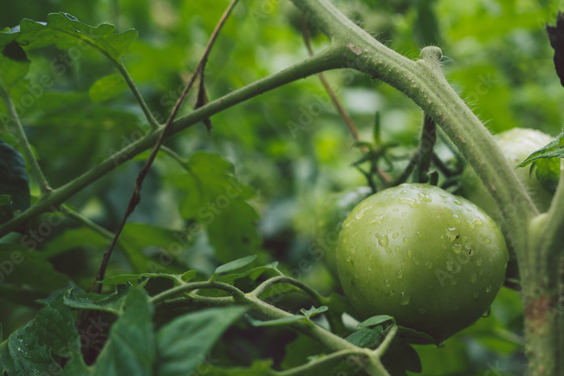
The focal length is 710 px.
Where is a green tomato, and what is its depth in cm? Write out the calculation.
Location: (421, 259)
Edge pixels: (340, 240), (502, 276)
Apparent span = √((502 - 340)² + (276 - 240)²) = 166 px
Actual span ≈ 7.0 cm
Distance from the camera = focal length × actual span / apparent span = 710 × 7.0 / 166 = 29.9 cm
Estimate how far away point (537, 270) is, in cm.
22.8
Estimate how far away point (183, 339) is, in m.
0.206
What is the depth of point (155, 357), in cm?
20.6
